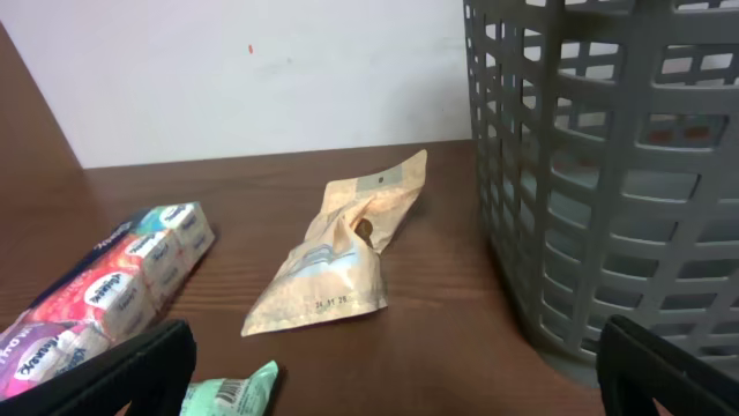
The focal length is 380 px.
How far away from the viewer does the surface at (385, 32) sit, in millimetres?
It's roughly 537 millimetres from the lens.
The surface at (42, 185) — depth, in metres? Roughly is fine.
Maybe 0.61 metres.
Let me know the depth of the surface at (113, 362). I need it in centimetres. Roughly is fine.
7 centimetres, roughly.
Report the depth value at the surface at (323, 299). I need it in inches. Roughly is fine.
Depth: 12 inches.
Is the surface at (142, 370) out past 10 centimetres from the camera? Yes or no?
No
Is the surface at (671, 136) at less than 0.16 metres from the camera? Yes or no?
No
